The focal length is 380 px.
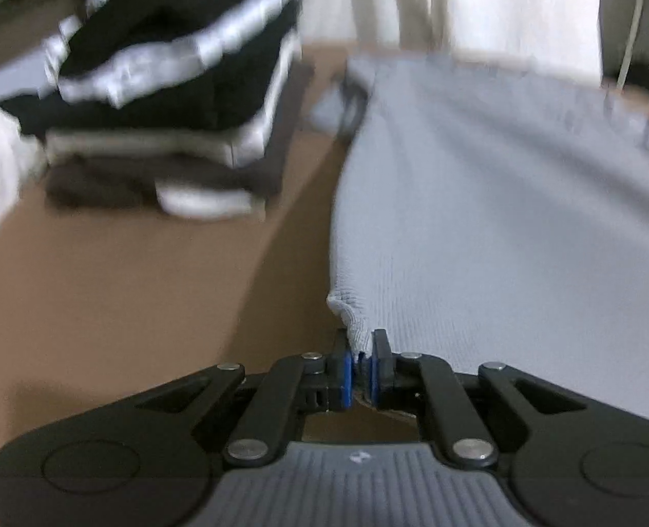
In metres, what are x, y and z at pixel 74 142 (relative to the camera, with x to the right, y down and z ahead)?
(-0.272, -0.130, 0.334)

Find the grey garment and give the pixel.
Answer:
(533,219)

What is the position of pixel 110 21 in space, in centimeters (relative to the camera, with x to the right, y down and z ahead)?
(-21.8, -23.8, 27.9)

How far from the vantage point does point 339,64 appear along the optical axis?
0.642m

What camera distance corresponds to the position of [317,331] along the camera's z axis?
0.278m

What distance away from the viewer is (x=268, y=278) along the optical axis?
0.317 m

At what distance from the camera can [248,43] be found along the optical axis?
0.322 meters

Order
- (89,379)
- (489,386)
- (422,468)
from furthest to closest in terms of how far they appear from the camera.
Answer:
(89,379) → (489,386) → (422,468)

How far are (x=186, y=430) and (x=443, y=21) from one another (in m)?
0.972

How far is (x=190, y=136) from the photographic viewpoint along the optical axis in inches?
12.58

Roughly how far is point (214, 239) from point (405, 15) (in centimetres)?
82.9

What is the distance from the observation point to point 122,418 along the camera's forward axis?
7.0cm

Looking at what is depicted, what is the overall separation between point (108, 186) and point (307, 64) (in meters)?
0.357

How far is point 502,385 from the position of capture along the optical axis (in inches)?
3.28

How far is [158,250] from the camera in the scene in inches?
13.77

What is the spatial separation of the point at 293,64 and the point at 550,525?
565 mm

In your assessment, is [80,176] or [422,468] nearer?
[422,468]

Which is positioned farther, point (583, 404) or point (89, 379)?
point (89, 379)
